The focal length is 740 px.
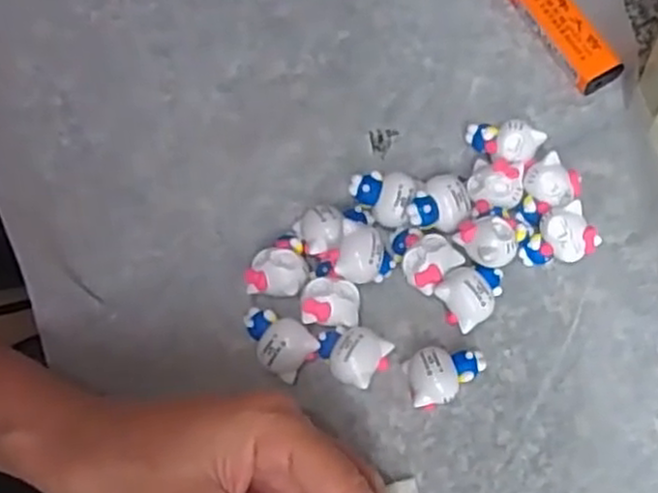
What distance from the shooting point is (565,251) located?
0.323 m

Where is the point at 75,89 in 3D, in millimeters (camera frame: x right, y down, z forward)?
(-120, -75, 392)

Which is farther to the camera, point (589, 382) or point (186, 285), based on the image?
point (186, 285)

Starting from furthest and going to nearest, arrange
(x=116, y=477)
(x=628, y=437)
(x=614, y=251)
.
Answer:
(x=614, y=251)
(x=628, y=437)
(x=116, y=477)

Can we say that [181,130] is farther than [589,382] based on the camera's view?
Yes

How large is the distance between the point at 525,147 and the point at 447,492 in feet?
0.530

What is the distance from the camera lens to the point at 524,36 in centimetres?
37.7

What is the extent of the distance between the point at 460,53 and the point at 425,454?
0.651 feet

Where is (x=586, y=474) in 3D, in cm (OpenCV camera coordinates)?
(11.1, 9.8, 29.8)

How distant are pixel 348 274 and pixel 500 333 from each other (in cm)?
7.5

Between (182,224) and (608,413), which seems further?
(182,224)

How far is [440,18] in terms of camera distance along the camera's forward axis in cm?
38.5

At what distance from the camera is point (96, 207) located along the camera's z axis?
366mm

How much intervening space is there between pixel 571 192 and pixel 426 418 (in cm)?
12.3

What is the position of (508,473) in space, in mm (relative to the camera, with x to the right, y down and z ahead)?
(78, 99, 306)

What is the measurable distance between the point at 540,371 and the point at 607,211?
0.286 ft

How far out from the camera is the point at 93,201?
36.8 cm

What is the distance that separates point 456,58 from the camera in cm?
37.4

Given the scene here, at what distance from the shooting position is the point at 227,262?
0.355m

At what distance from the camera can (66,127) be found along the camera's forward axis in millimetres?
386

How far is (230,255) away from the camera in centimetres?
35.5

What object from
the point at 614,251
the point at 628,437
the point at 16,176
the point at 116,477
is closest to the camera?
the point at 116,477

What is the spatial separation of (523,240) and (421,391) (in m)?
0.085
